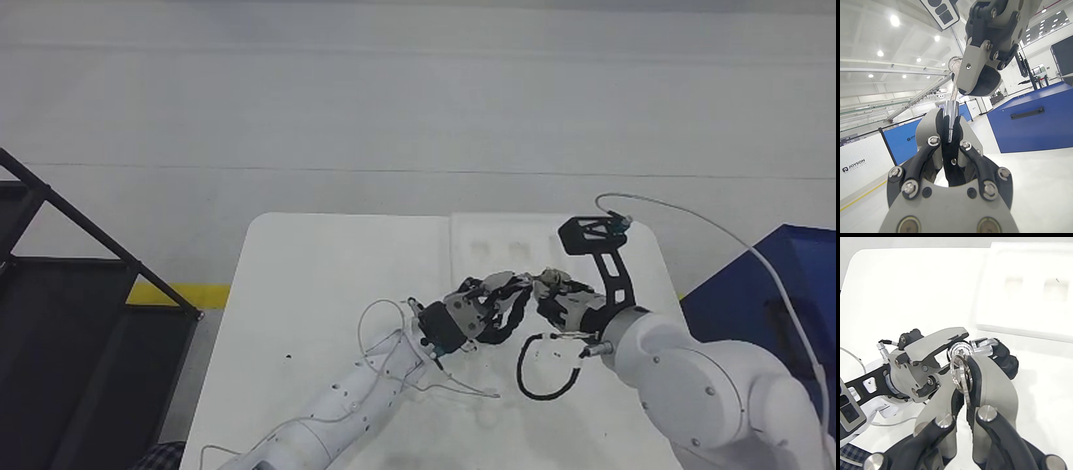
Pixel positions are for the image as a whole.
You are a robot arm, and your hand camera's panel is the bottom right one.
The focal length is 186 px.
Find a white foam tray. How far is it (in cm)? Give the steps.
Location: (1055, 335)
Edge pixels: (1051, 339), (1060, 243)
Size in the image = sqrt((1060 - 1051)^2 + (339 - 243)^2) = 96 px
Real size: about 21.3 cm
Depth = focal length * real size / size in the image = 186 * 21.3 / 96 = 41.3 cm
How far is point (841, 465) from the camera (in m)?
0.57
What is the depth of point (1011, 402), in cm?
9.9
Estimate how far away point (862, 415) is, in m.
0.20
